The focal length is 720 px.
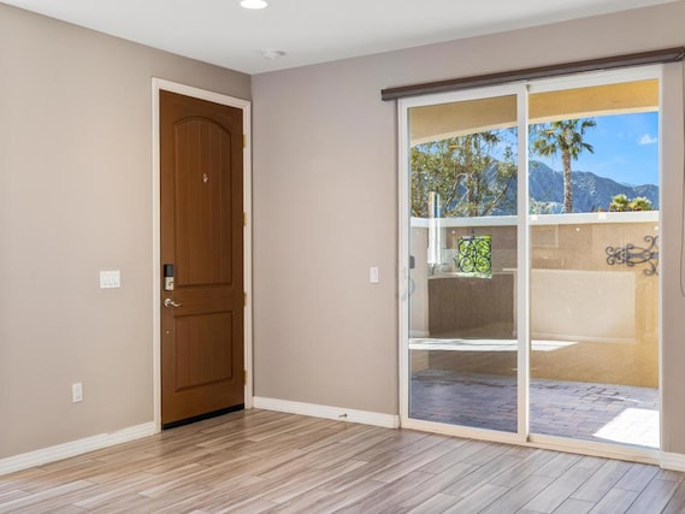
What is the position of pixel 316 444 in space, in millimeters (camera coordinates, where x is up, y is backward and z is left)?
(-1252, -4822, 177)

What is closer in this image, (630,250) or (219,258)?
(630,250)

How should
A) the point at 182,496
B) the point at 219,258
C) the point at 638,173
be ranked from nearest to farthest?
the point at 182,496, the point at 638,173, the point at 219,258

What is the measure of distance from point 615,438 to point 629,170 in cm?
166

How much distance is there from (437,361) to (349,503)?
1670 mm

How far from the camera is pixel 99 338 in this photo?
185 inches

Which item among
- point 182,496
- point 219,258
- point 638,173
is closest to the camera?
point 182,496

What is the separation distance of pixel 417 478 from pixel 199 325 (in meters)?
2.16

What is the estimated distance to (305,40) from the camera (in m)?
4.95

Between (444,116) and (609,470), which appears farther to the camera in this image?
(444,116)

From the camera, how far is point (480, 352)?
195 inches

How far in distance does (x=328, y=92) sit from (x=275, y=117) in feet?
1.73

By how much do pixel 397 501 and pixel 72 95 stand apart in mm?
3128

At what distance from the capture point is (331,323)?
5.55 m

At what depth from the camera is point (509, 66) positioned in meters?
4.80

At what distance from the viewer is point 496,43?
15.9 ft

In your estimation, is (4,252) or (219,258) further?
(219,258)

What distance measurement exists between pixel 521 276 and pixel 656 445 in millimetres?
1298

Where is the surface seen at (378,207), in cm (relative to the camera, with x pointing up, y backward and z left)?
(36, -533, -27)

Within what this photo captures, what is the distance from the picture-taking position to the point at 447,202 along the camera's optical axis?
5095 mm

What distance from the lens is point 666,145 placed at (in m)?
4.30

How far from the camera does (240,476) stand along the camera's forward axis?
4149 mm

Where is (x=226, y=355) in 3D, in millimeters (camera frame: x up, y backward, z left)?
(-782, -5716, 916)
